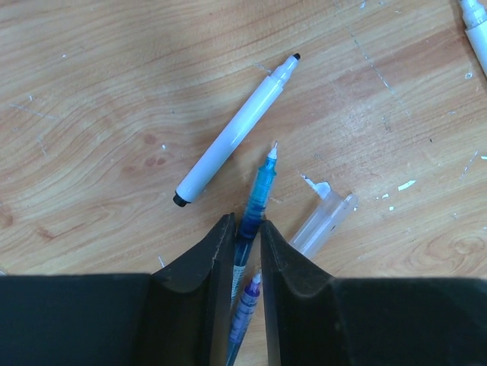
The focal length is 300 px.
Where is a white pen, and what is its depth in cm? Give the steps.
Location: (269, 89)
Edge pixels: (177, 203), (298, 54)
Size in pixels = √((298 - 177)² + (203 - 54)²) = 192 px
Physical size ≈ 8.4 cm
Distance from the camera = focal length × physical size / size in pixels = 300 × 8.4 / 192 = 13.1 cm
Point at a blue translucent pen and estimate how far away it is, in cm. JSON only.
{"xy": [253, 217], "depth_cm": 14.5}
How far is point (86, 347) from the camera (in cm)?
3.0
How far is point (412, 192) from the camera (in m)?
0.146
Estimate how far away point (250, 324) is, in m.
0.172
